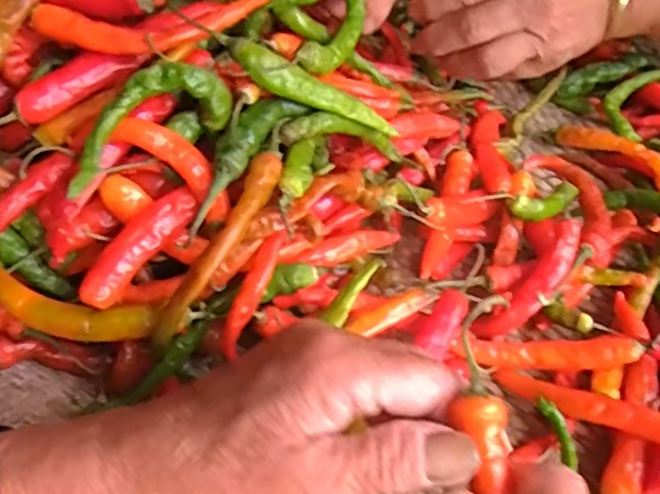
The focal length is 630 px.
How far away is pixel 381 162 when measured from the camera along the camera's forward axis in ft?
1.130

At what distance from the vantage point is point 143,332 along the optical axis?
27.3cm

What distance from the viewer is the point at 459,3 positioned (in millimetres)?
355

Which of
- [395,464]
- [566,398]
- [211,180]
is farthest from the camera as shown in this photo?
[566,398]

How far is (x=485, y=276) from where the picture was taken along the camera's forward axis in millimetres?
348

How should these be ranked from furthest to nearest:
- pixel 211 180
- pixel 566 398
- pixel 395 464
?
1. pixel 566 398
2. pixel 211 180
3. pixel 395 464

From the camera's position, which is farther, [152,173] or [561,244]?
[561,244]

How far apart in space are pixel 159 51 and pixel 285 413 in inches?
6.80

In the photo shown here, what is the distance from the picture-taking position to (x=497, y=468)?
0.199m

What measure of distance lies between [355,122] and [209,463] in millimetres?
177

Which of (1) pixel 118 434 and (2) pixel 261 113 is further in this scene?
(2) pixel 261 113

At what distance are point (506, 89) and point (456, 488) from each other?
1.236 ft

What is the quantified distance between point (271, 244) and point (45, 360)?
0.387 ft

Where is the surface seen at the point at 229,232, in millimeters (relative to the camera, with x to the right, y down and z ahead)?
(-42, -6, 267)

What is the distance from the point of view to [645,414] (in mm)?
296

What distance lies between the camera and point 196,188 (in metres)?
0.278

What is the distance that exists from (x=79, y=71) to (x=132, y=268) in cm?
9.1

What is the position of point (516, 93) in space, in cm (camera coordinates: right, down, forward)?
(14.9, -12.2, 50.5)

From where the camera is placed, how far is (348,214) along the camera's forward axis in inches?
13.33

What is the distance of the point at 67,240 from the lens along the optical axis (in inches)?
11.07

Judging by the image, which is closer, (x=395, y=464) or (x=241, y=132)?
(x=395, y=464)

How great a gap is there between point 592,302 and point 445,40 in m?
0.179

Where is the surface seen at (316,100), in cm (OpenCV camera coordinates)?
(-0.6, -6.8, 29.3)
